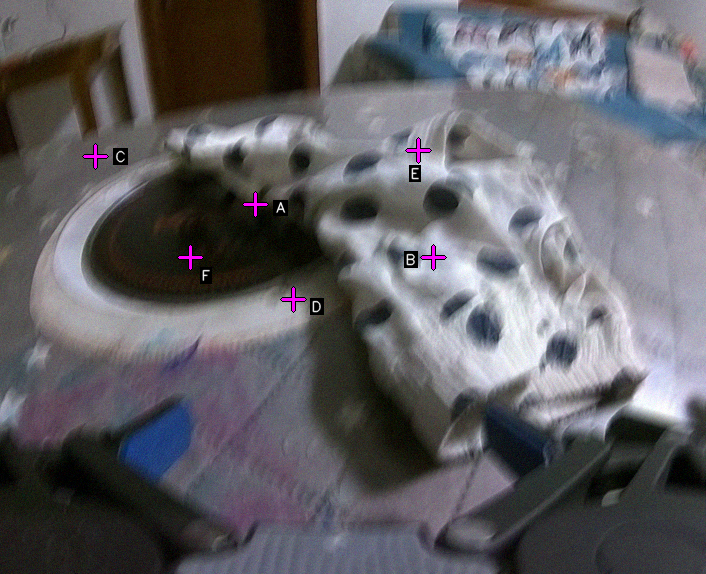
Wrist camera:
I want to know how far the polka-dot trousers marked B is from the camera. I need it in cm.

23.0 cm.

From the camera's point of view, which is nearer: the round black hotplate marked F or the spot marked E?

The round black hotplate marked F.

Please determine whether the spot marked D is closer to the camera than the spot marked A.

Yes.

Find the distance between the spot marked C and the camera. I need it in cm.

47.8 cm.

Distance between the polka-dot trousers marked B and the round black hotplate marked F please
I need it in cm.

17.2 cm.

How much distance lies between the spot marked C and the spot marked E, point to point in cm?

39.2 cm.

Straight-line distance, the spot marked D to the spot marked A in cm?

13.0 cm.

